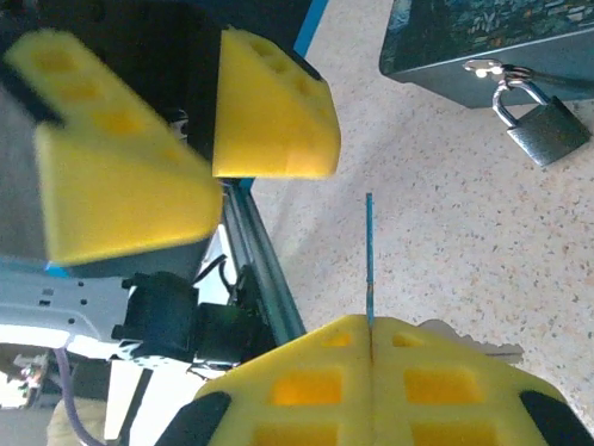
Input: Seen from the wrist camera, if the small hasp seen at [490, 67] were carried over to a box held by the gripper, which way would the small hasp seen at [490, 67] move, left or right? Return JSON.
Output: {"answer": "left"}
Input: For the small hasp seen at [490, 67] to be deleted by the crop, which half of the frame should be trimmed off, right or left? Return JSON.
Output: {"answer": "right"}
